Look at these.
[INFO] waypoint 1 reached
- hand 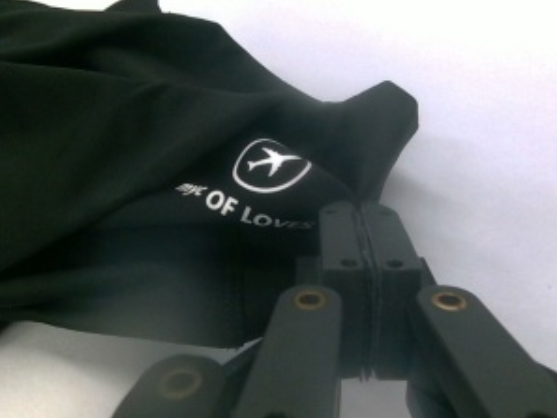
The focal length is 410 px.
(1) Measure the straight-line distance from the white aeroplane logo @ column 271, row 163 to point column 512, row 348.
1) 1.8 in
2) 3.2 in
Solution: 2) 3.2 in
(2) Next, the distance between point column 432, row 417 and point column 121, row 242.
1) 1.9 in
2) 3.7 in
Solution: 2) 3.7 in
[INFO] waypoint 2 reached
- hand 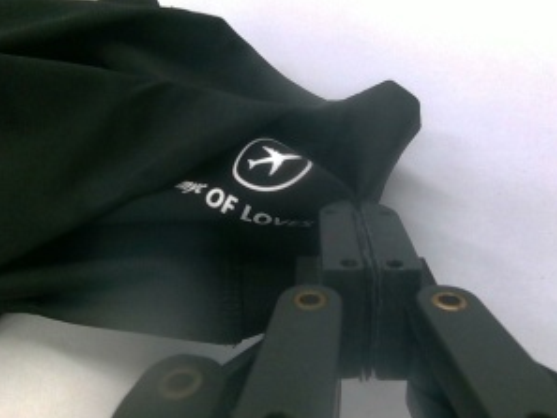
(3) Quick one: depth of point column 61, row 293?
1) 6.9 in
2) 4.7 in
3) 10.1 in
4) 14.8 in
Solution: 2) 4.7 in
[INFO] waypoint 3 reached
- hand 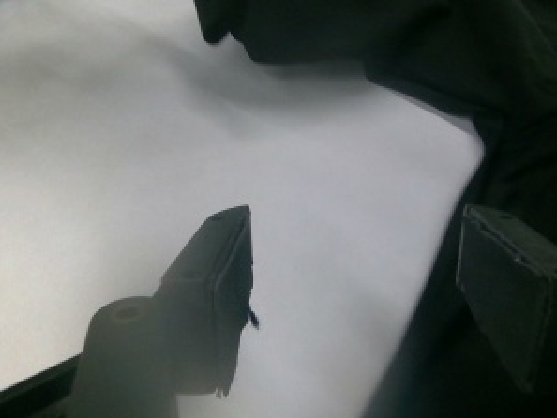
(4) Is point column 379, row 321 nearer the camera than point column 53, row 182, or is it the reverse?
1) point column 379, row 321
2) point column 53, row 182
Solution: 1) point column 379, row 321
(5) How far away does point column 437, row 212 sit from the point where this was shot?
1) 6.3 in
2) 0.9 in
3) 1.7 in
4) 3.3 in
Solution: 1) 6.3 in
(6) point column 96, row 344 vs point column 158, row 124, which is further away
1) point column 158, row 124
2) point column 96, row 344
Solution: 1) point column 158, row 124
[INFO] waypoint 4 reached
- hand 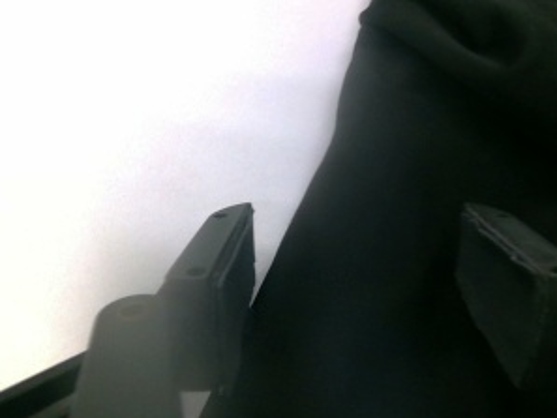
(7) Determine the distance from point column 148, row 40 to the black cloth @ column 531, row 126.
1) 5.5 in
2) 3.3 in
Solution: 1) 5.5 in
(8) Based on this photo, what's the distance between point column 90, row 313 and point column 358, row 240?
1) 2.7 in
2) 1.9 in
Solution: 1) 2.7 in
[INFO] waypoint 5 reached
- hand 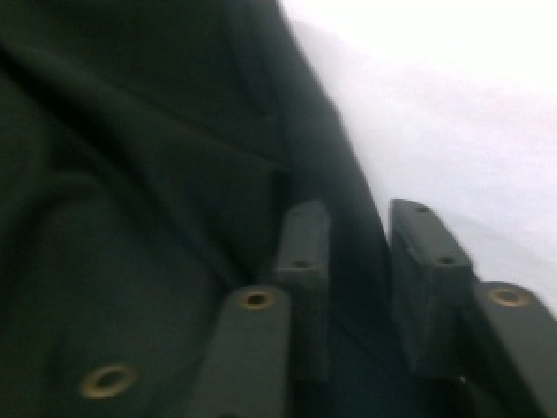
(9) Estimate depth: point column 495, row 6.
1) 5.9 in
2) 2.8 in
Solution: 1) 5.9 in
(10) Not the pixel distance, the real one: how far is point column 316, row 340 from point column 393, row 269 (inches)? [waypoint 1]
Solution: 0.9 in
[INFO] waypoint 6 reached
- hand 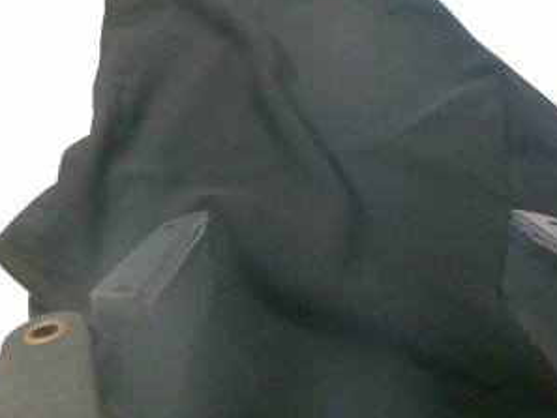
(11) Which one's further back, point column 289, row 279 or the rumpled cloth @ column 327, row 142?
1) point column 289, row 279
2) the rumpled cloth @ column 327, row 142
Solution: 2) the rumpled cloth @ column 327, row 142
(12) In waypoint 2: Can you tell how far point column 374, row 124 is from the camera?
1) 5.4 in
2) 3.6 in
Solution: 1) 5.4 in
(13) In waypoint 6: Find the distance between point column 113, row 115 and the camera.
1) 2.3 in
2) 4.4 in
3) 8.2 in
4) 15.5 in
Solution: 3) 8.2 in
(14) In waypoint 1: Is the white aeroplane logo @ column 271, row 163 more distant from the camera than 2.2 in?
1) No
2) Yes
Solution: 2) Yes
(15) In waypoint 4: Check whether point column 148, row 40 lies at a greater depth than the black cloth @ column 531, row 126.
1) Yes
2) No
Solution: 1) Yes
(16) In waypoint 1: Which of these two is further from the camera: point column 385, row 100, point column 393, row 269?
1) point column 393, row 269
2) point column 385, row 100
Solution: 2) point column 385, row 100
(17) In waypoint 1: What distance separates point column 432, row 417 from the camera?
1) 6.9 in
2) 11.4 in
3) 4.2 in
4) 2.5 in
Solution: 4) 2.5 in
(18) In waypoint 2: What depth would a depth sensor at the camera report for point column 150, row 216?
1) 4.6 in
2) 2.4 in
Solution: 1) 4.6 in
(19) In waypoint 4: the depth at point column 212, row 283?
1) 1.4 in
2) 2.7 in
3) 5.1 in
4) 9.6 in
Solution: 2) 2.7 in
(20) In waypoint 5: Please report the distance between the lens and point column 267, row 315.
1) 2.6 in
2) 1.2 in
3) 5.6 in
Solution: 1) 2.6 in
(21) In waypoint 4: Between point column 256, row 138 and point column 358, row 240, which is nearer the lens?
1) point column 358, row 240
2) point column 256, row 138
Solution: 1) point column 358, row 240
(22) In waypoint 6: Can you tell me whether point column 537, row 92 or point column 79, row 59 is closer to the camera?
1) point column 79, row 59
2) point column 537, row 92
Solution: 2) point column 537, row 92
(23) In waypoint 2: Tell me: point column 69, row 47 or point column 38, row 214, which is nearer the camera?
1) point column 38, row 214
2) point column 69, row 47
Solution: 1) point column 38, row 214
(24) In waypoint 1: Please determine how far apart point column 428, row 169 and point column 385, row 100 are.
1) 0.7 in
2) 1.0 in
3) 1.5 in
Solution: 3) 1.5 in
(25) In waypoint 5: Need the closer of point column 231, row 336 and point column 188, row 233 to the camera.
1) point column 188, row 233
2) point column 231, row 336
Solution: 2) point column 231, row 336
